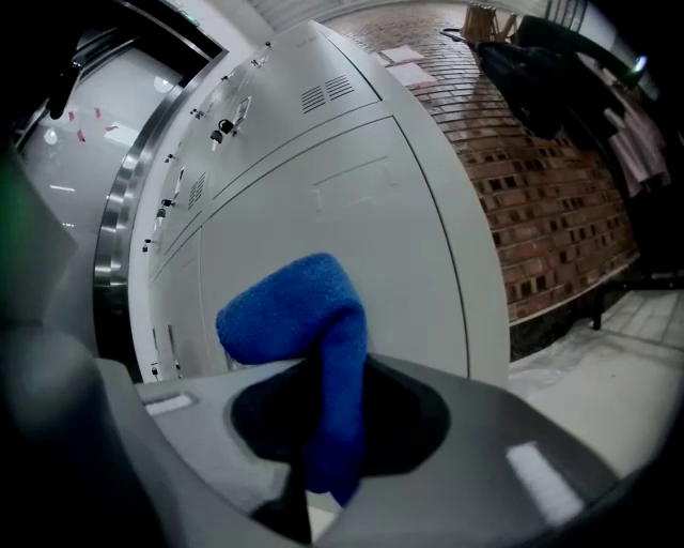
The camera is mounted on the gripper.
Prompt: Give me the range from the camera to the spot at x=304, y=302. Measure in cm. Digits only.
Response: 8.9

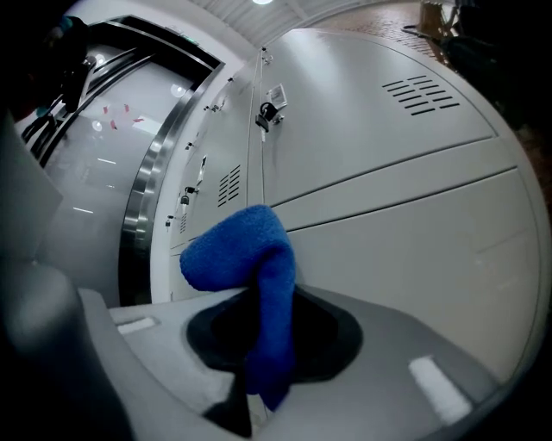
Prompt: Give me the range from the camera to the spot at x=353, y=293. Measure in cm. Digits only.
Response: 7.9

